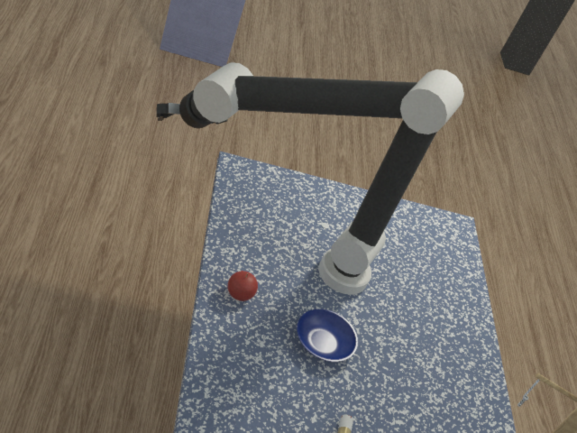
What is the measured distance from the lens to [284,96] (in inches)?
63.65

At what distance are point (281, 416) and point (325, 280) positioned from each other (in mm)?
391

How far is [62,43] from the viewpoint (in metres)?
3.28

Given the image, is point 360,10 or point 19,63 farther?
point 360,10

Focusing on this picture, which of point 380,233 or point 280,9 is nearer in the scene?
point 380,233

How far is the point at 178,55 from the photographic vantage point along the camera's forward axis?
3476mm

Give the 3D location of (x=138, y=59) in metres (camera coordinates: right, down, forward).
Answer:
(-0.629, -0.655, 3.363)

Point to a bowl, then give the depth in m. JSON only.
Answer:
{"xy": [326, 335], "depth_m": 1.762}

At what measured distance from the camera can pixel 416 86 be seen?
60.74 inches

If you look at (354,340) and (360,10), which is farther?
(360,10)

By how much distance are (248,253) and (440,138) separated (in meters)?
1.98

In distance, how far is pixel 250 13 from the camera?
3.91 metres

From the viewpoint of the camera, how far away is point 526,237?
3.30 m

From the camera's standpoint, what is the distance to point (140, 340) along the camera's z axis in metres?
2.37

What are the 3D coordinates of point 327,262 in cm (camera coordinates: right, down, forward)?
(9.2, 10.9, 187.8)

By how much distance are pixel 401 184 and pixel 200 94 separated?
45.7 cm

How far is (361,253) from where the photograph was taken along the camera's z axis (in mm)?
1784

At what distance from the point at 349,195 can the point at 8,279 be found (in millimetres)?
1051
